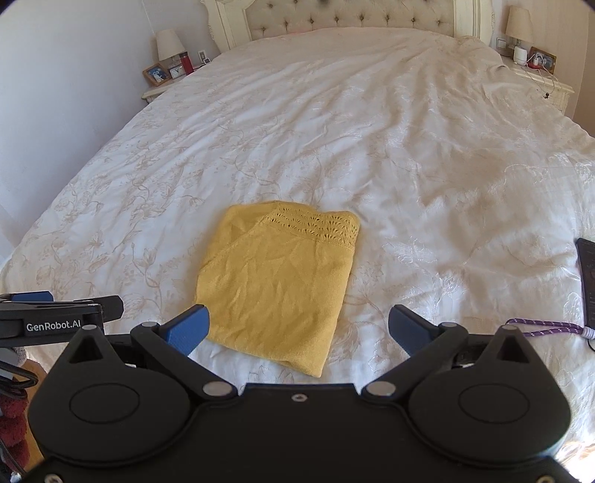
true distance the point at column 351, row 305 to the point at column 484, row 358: 282 millimeters.
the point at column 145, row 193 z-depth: 579 millimeters.
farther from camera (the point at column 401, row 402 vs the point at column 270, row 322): The point at column 270, row 322.
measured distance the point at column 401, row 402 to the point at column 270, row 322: 287 millimeters.
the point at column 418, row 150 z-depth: 508 millimeters.
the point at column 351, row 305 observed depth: 339 millimeters.
